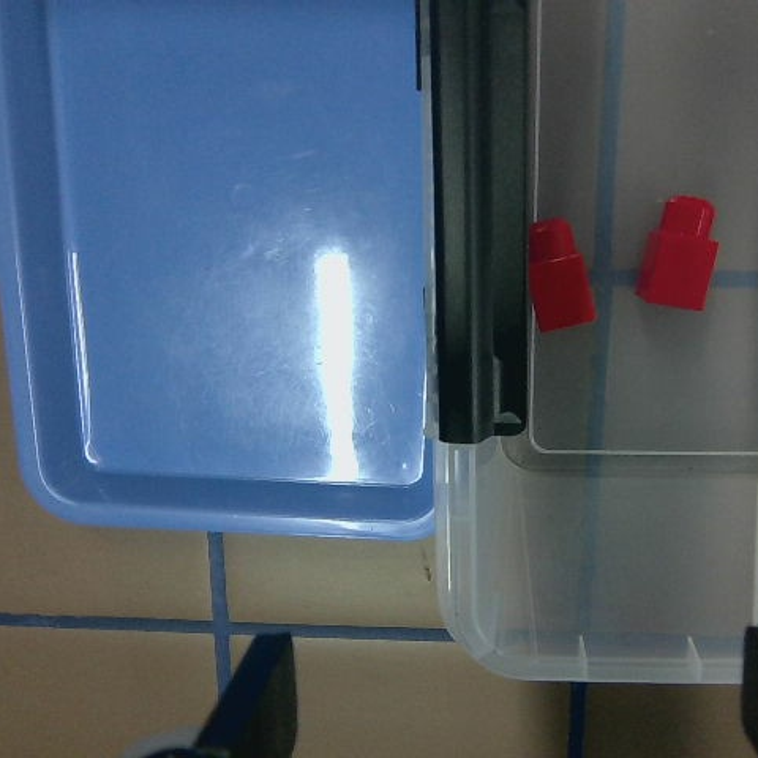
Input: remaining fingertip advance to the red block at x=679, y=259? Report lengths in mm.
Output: Around 236 mm.
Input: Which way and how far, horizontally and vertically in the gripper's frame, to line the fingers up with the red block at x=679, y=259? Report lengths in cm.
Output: 10.2 cm to the right and 9.5 cm up.
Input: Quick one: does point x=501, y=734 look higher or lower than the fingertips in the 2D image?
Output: Lower.
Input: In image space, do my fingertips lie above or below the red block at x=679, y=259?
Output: Below.
